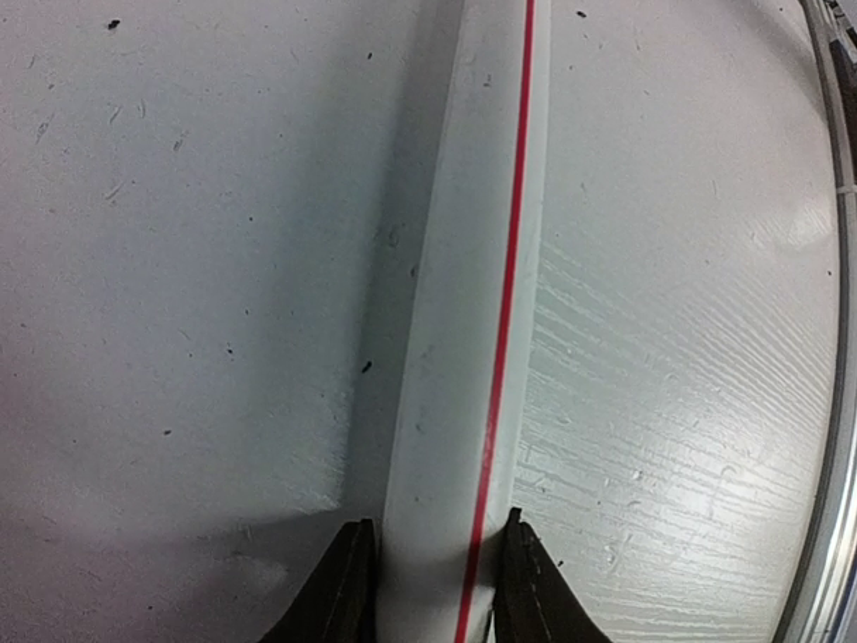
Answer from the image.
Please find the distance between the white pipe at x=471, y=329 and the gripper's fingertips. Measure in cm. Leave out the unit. 4.6
